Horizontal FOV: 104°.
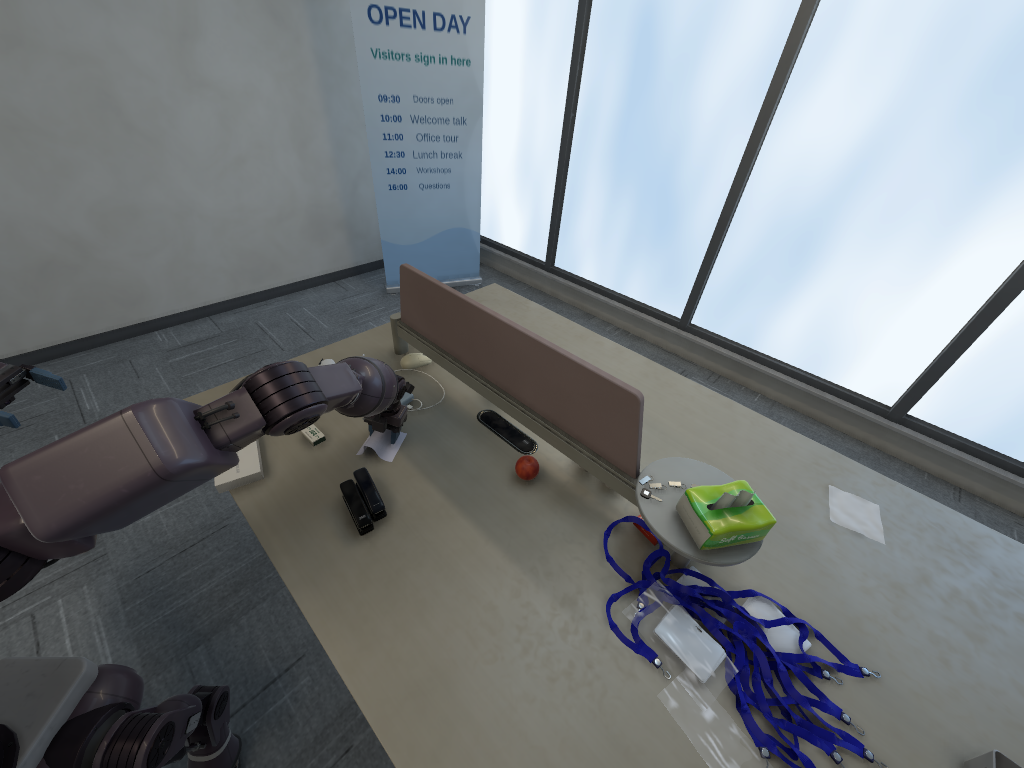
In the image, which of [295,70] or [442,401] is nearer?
[442,401]

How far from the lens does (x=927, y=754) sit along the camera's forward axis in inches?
25.65

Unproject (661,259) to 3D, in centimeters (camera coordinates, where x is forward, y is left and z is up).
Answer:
(277.4, -103.4, 86.1)

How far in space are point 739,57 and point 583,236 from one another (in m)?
1.337

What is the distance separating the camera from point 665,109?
2.379m

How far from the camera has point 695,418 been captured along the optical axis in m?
1.252

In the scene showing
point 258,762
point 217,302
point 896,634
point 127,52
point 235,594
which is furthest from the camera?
point 217,302

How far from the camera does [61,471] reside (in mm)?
448

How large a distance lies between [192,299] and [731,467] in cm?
334.8

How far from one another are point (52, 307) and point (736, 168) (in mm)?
3959

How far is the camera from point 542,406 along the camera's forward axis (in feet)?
3.242

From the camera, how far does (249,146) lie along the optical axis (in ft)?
8.476

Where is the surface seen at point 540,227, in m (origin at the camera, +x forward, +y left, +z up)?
(3.374, -0.240, 1.316)

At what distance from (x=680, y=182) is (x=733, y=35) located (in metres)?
0.693

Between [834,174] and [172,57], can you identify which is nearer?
[834,174]

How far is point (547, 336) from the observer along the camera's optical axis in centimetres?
156.5

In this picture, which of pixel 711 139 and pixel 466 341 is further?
pixel 711 139

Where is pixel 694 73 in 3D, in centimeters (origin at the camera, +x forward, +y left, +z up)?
(221.1, -100.6, 171.1)

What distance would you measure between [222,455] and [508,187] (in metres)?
3.402

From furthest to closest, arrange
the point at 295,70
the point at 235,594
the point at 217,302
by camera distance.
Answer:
the point at 217,302, the point at 295,70, the point at 235,594

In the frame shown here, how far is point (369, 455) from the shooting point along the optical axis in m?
1.046

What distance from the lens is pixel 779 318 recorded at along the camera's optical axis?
242.4cm

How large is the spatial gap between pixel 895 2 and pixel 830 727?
2577 mm
